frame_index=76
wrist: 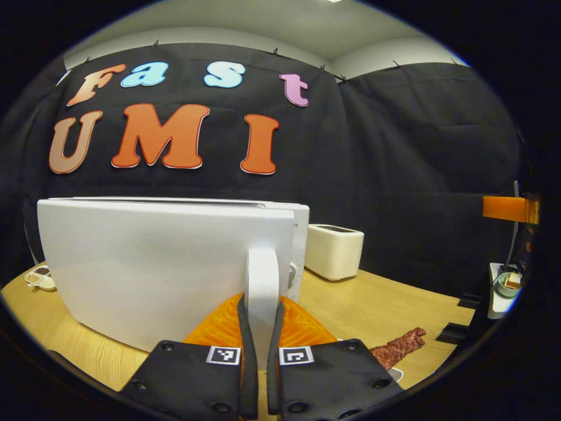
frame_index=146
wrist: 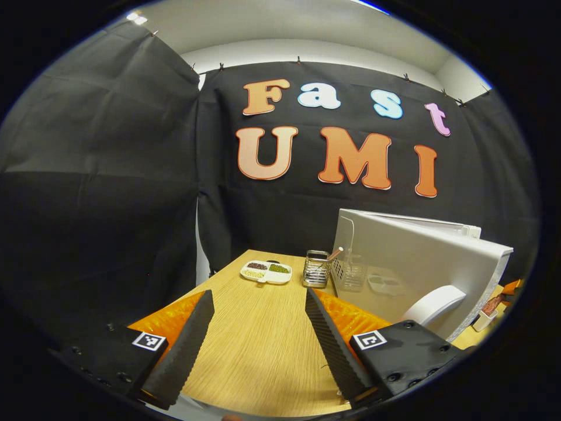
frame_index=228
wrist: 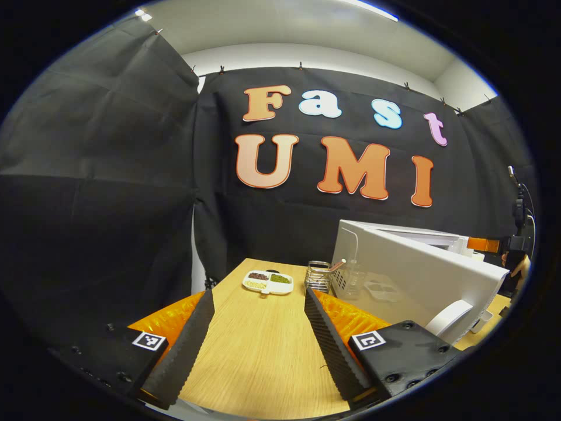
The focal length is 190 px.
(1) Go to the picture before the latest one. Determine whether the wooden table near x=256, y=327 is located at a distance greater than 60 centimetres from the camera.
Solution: no
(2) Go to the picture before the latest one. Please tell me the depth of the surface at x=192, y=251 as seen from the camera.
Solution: 92.8 centimetres
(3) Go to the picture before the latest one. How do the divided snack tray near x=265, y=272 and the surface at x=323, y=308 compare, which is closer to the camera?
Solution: the surface at x=323, y=308
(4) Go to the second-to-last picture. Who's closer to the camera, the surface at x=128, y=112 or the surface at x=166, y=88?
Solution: the surface at x=128, y=112
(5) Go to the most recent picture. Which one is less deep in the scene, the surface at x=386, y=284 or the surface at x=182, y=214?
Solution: the surface at x=386, y=284
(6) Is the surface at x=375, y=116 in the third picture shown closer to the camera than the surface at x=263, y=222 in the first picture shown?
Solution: no
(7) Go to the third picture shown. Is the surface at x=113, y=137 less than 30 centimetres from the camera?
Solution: no
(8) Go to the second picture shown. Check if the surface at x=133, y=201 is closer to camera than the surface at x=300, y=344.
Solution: no
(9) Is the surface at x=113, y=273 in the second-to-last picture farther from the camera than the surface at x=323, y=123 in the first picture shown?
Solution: no
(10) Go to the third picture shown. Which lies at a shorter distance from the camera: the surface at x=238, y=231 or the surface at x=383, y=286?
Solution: the surface at x=383, y=286
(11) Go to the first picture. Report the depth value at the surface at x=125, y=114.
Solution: 46.8 centimetres
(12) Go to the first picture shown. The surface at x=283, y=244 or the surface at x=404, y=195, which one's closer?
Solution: the surface at x=283, y=244
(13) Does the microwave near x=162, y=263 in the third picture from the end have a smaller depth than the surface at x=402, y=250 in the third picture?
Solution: yes
